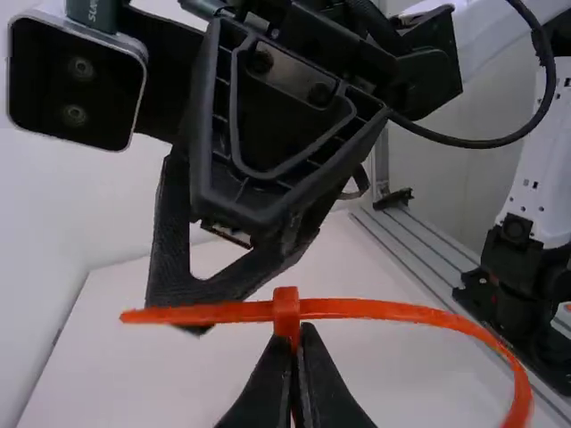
What's the z-distance of point (297, 176) from the camera? Use mm.
89
For point (426, 264) and point (197, 142), which is farther from the camera?
point (426, 264)
Distance of point (219, 43) relative to point (171, 39)? Use mm.
46
For this image, determine the depth of point (57, 224). Use mm.
793
Which sits further from the lens, point (219, 43) or point (171, 39)?
point (171, 39)
